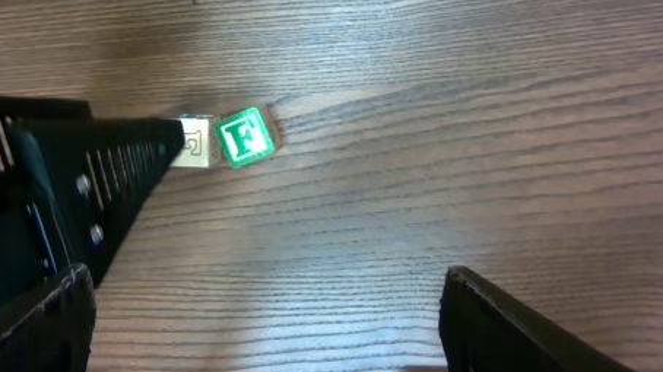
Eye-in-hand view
The block located at (202, 155) is at a depth of 11.6 inches.
Along the camera's viewing axis, the green-sided cube located at (244, 134) is 11.3 inches out.
Measured against the claw, the block located at (202, 155) lies left.
For the fingers to line up with the green-sided cube located at (244, 134), the hand should shift 0.5 inches to the left.
